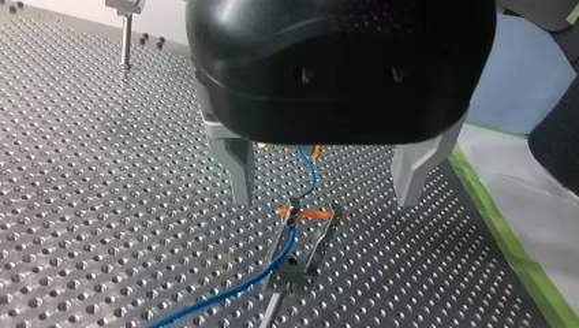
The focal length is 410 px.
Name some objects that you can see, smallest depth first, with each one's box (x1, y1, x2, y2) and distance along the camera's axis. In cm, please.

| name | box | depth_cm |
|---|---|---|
| metal clamp fixture | [259, 198, 344, 328] | 23.9 |
| green tape | [449, 146, 579, 328] | 47.3 |
| metal post | [120, 14, 132, 70] | 60.5 |

